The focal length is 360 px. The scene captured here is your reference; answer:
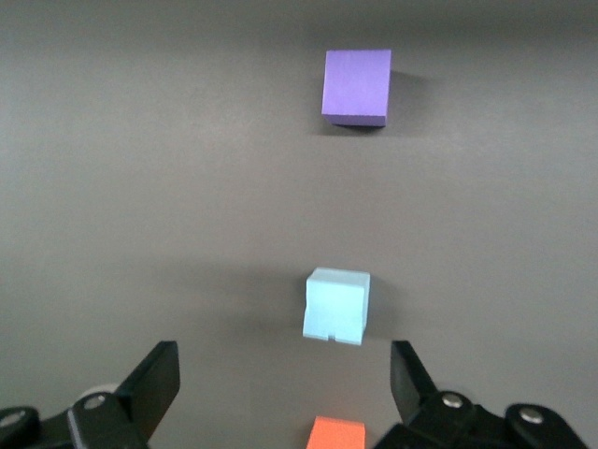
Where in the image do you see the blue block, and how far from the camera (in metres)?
[336, 306], 0.364 metres

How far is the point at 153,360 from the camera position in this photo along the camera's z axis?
0.431 ft

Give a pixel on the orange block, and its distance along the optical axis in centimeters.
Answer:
[336, 433], 41.8 centimeters

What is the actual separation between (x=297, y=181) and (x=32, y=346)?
0.484 m

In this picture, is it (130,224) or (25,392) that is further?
(25,392)

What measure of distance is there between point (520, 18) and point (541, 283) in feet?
0.877

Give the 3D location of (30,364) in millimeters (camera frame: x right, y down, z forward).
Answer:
(-416, 212, 549)

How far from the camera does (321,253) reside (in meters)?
0.424

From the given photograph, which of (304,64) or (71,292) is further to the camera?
(71,292)

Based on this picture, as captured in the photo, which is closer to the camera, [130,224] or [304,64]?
[304,64]

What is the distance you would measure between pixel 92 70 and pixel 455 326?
1.810ft

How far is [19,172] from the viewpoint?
1.697 ft

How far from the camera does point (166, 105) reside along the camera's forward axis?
452mm

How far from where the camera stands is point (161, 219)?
47.0 centimetres

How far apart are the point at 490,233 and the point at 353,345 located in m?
0.197

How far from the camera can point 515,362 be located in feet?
1.264

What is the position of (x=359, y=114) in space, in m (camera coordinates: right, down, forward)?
(0.055, -0.106, 0.343)

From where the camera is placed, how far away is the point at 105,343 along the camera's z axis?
20.14 inches

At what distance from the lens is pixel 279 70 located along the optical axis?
1.359 ft

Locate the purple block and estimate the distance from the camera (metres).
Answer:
[356,86], 0.342 metres
